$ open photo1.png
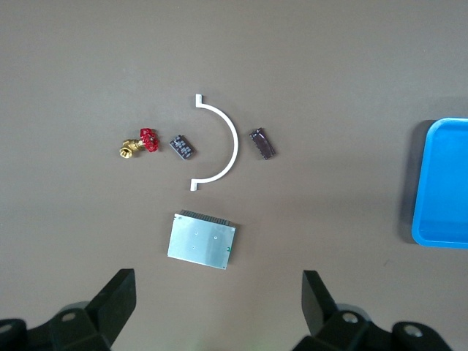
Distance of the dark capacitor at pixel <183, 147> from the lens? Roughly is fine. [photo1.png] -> 577 millimetres
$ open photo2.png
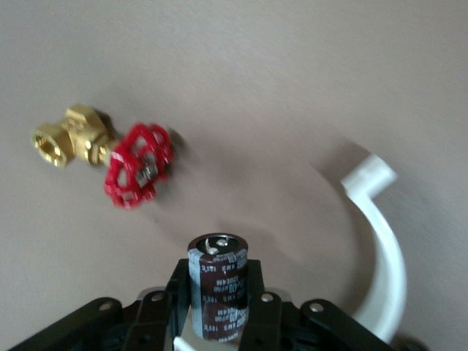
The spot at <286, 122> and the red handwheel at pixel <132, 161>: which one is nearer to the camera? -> The red handwheel at pixel <132, 161>
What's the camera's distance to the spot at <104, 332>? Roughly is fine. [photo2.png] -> 103 millimetres
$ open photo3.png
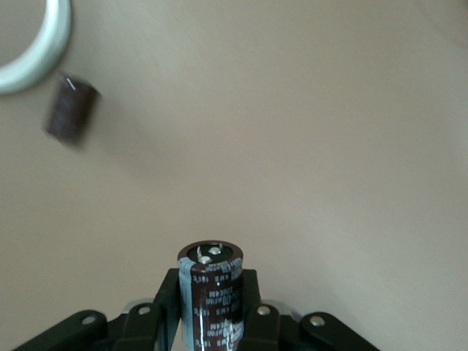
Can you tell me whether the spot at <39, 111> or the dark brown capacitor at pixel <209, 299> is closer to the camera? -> The dark brown capacitor at pixel <209, 299>
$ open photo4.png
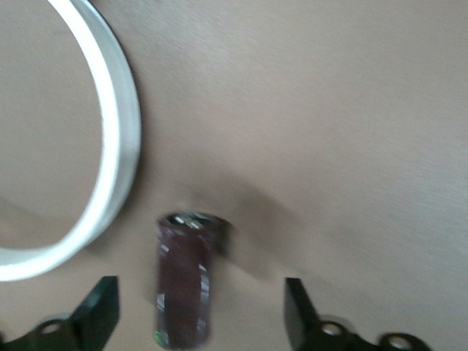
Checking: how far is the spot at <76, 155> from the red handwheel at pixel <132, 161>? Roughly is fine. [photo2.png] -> 47 millimetres
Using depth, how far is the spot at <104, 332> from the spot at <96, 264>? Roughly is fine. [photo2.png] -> 131 millimetres
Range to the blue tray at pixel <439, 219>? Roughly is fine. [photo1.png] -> 605 millimetres
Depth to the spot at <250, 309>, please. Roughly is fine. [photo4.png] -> 179 millimetres
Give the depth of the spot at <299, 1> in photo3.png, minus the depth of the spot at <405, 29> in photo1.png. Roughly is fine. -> -227 millimetres
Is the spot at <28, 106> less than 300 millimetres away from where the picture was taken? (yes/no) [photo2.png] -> Yes
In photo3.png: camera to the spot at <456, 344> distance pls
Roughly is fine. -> 360 millimetres
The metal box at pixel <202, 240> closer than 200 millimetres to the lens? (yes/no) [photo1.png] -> No
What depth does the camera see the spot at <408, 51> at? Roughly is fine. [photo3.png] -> 327 millimetres
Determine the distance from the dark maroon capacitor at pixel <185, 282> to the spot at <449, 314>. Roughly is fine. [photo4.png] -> 130 millimetres
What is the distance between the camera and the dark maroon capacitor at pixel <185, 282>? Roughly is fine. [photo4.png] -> 157 millimetres
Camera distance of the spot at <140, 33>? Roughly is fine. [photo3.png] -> 314 millimetres
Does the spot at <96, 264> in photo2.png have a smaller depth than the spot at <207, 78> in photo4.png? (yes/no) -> No
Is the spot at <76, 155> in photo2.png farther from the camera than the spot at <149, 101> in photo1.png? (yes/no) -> No
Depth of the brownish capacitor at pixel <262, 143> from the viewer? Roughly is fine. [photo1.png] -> 573 millimetres
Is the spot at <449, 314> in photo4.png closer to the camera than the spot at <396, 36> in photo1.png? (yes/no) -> Yes
